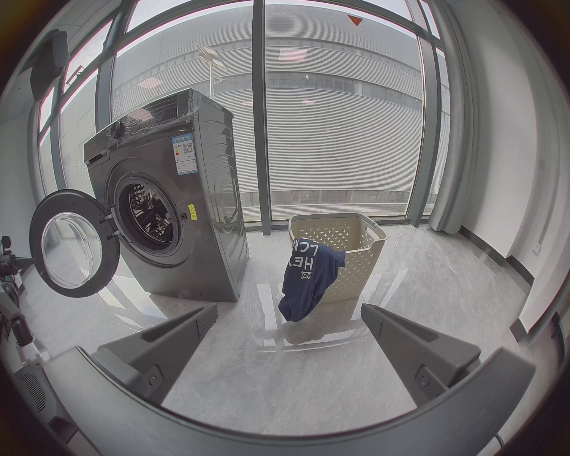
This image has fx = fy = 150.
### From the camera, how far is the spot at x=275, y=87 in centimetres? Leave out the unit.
87.2

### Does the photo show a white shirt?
No

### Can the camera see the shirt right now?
Yes

